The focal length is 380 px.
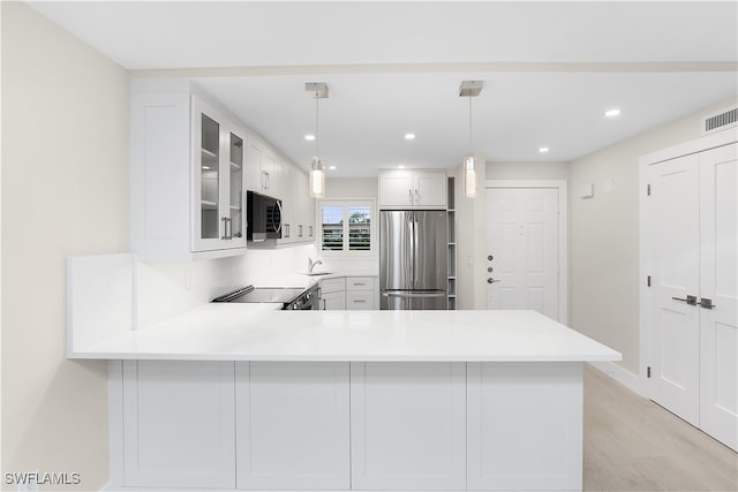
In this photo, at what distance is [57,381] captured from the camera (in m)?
1.70

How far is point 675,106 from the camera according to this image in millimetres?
2668

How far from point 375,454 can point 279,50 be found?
2.11 m

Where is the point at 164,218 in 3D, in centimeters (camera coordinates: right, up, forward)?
(-117, 16, 215)

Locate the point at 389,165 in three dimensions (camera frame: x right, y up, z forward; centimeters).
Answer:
(26, 103, 479)

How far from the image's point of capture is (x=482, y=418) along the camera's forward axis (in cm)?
189

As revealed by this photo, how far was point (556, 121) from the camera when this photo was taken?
2994 millimetres

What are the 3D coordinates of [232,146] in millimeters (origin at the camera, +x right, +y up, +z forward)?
(-965, 700, 2664)

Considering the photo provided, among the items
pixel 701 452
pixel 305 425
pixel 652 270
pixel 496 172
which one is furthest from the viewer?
pixel 496 172

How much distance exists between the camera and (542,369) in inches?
74.2

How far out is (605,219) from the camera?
12.8 ft

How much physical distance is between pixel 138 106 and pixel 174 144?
0.31 m

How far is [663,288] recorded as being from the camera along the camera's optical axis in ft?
10.3

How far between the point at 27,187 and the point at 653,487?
3.44 metres

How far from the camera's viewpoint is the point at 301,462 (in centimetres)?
192

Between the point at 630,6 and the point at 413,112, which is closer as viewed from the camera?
the point at 630,6

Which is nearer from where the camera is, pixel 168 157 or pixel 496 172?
pixel 168 157

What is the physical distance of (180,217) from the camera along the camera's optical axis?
215cm

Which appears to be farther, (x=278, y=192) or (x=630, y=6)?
(x=278, y=192)

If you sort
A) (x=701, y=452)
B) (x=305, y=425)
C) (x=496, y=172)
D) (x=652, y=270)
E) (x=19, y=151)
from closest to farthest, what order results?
(x=19, y=151), (x=305, y=425), (x=701, y=452), (x=652, y=270), (x=496, y=172)

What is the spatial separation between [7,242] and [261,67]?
4.70ft

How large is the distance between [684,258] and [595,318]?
1407 mm

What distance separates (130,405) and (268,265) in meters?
2.60
